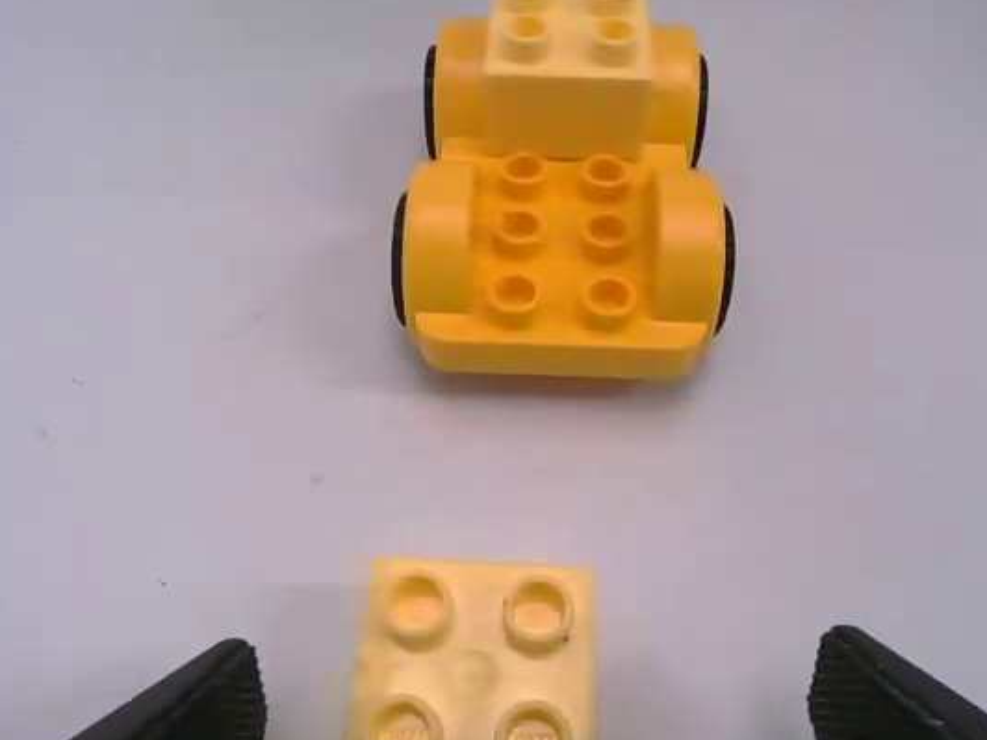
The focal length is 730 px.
State the distance between the gripper fingertips and the yellow block. Measure in cm. Use a full sentence. -> Measured at the fingertips, my distance to the yellow block is 1.0 cm.
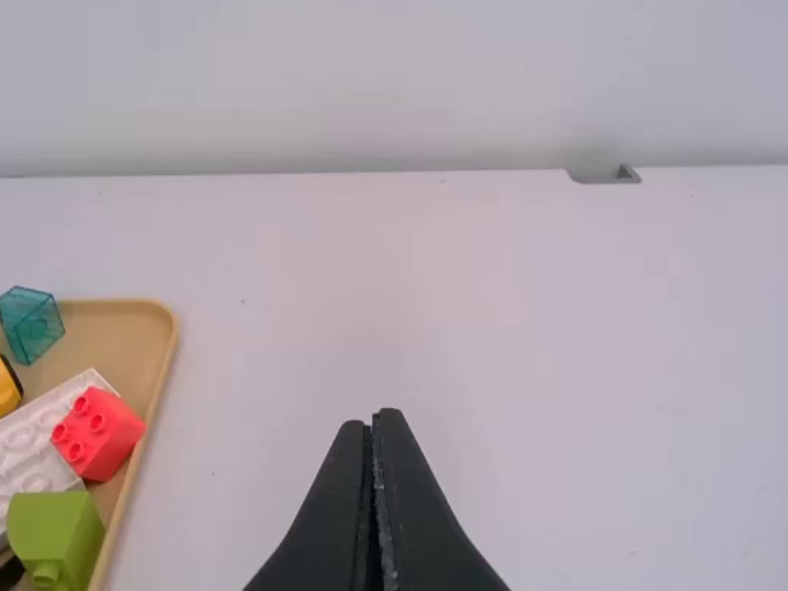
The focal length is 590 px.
State the distance between the gripper fingertips and the red block at (99, 433). Measure in cm. Use a full sentence. -> Measured at the fingertips, my distance to the red block at (99, 433) is 23.9 cm.
